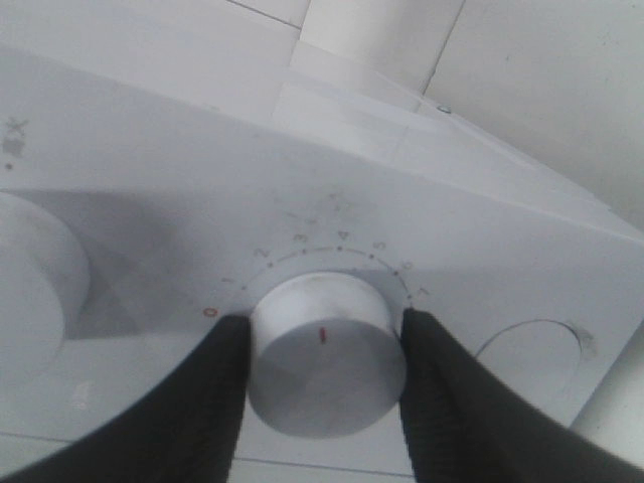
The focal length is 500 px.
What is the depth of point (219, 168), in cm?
10.5
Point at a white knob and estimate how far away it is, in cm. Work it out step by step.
Pixel: (25, 282)
Edges: (45, 211), (45, 367)
Size in pixels = 367 - 211 = 156 px
Real size ~ 3.1 cm
Depth = focal length * real size / size in pixels = 500 * 3.1 / 156 = 9.9 cm
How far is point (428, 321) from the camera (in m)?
0.11
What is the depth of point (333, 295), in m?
0.11
